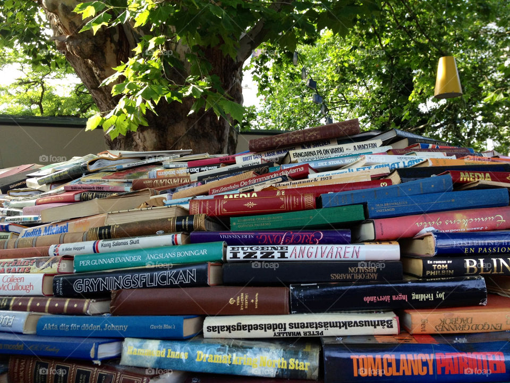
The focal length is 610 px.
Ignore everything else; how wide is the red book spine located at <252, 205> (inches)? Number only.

0.8

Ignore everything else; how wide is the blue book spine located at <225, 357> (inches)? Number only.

1.5

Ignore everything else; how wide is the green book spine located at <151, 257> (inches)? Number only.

0.8

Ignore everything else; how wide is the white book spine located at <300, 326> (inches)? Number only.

0.9

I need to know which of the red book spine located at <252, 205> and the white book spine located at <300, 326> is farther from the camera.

red book spine

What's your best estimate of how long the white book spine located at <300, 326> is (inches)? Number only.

8.7

